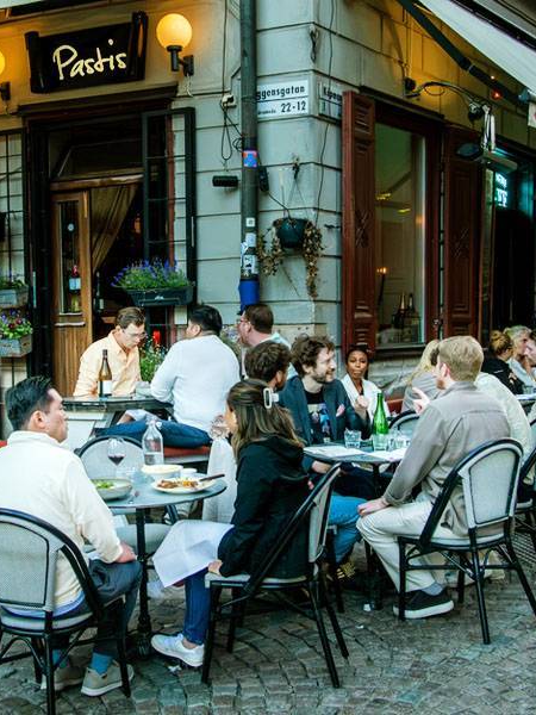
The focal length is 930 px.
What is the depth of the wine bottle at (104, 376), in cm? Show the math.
Endpoints: (105, 348), (105, 397)
Real size ≈ 37.6 cm
Size in pixels = 397 − 348 = 49 px
Distance from the camera = focal length × real size / size in pixels = 930 × 37.6 / 49 = 713.6 cm
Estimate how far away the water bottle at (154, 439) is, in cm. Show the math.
Endpoints: (150, 418), (154, 465)
Real size ≈ 23.6 cm
Size in pixels = √((154 − 150)² + (465 − 418)²) = 47 px
Distance from the camera = focal length × real size / size in pixels = 930 × 23.6 / 47 = 467.0 cm
